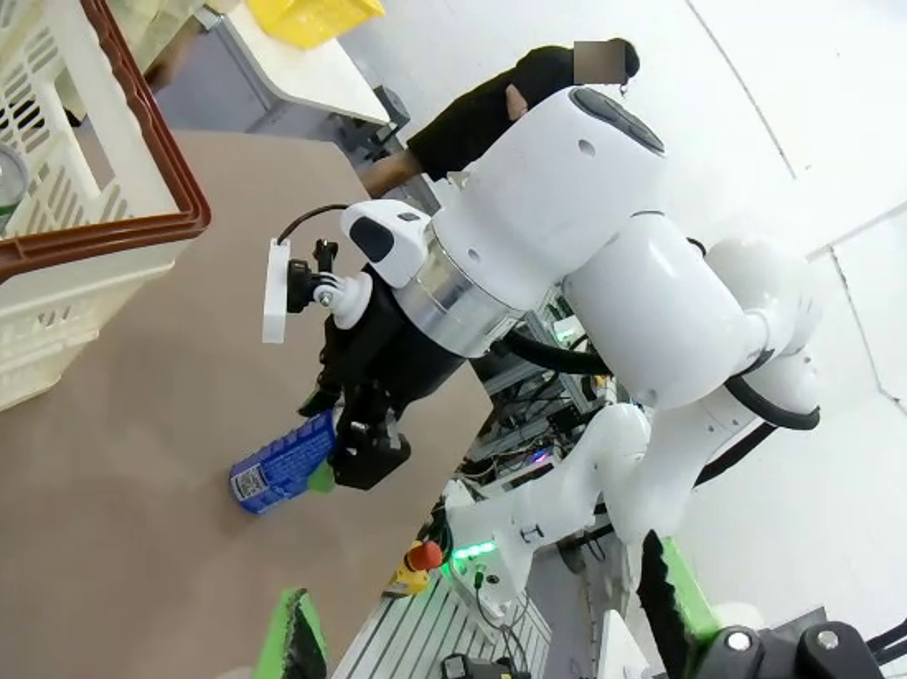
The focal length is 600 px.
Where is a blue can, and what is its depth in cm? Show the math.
Pixel: (276, 473)
Opposite edges: (275, 441), (304, 491)
Size in the image = √((304 - 275)² + (491 - 441)²) = 58 px
True size ≈ 4.9 cm
Distance from the camera = focal length · true size / size in the image = 600 · 4.9 / 58 = 50.7 cm
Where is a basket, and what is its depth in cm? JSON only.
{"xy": [0, 322], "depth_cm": 21.7}
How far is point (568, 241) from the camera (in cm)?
32.8
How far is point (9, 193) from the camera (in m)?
0.260
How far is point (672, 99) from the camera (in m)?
3.331
